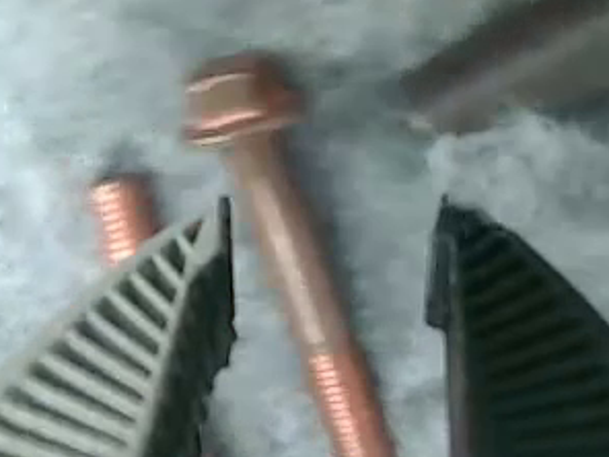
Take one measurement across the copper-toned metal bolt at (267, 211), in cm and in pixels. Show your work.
Real size ~ 6.3 cm
Endpoints: (227, 59), (327, 433)
Apparent size = sqrt((327 - 227)**2 + (433 - 59)**2) = 387 px
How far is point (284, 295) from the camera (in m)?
0.145
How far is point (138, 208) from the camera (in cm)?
14.5
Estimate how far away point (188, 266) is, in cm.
11.1
